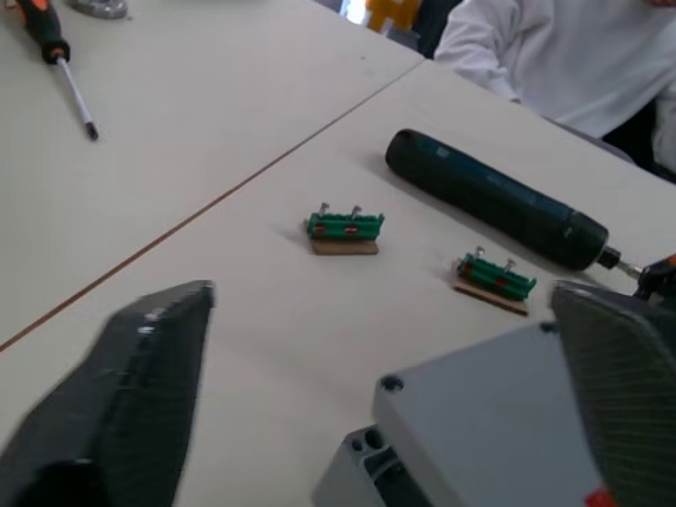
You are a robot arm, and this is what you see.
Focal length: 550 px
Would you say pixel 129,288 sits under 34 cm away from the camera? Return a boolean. true
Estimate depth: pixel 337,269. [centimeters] 31.1
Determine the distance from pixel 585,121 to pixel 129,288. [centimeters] 97.8
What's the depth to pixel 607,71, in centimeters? 96.8
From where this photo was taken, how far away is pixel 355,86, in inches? 20.5
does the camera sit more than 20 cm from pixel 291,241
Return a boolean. true
